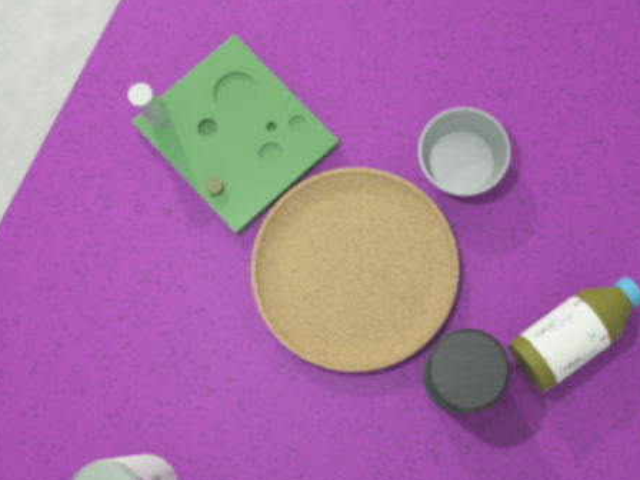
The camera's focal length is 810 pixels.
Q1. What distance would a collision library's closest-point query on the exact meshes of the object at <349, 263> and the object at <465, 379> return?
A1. 10 millimetres.

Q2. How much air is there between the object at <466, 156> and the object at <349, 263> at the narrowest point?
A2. 13 millimetres.

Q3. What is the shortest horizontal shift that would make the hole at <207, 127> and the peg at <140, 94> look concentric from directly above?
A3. 51 millimetres.

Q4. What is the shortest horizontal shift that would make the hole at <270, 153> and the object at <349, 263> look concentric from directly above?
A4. 150 millimetres.

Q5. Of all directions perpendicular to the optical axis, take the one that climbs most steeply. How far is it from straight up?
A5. 76°.

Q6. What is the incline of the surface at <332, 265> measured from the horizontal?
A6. 0°.

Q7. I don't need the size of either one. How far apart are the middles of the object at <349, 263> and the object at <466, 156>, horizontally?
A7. 160 millimetres.

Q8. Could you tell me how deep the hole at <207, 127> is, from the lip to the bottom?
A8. 9 millimetres.

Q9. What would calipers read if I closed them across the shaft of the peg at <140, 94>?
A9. 23 millimetres.

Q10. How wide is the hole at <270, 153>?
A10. 24 millimetres.

